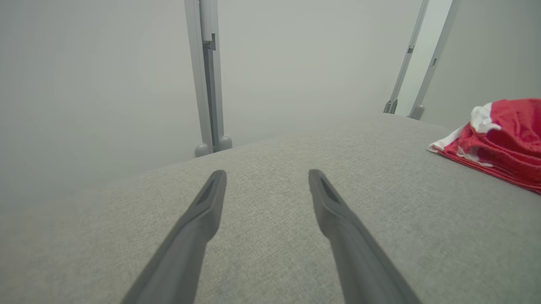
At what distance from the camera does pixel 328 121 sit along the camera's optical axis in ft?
2.85

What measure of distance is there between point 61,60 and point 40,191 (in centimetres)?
25.9

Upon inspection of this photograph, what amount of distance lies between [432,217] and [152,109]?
1.695ft

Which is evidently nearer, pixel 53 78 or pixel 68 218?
pixel 68 218

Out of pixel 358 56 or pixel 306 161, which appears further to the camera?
pixel 358 56

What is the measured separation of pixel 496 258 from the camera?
0.489ft

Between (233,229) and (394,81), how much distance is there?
1.17 metres

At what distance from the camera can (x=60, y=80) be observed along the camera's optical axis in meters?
0.34

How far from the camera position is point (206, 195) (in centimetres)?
8.4

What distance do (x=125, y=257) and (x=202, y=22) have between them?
0.49m

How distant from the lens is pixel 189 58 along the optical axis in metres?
0.45

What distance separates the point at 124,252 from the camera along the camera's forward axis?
0.14 metres

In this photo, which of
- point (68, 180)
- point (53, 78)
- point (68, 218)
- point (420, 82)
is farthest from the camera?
point (420, 82)

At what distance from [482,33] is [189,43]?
41.38 inches

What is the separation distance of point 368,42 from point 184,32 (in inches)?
27.23

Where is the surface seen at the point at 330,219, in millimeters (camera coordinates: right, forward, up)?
(23, 78, -22)

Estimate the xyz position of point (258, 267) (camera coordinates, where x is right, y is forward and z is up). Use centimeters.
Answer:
(-0.8, 13.6, -7.0)

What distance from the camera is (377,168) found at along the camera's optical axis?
0.832 ft

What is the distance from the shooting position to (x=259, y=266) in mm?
137

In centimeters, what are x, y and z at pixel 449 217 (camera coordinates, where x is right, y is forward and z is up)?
(16.4, 18.4, -5.0)

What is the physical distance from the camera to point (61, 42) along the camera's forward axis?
31.9 cm

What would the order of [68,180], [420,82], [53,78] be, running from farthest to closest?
[420,82] → [68,180] → [53,78]

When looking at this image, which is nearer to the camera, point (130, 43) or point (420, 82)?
point (130, 43)
